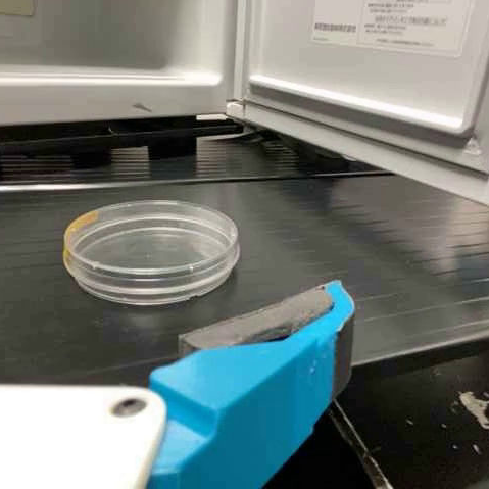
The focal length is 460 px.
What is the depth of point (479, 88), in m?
0.278
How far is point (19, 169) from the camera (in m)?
0.401
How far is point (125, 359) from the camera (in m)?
0.193
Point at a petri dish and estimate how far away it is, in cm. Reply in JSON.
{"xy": [138, 253], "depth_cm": 27.6}
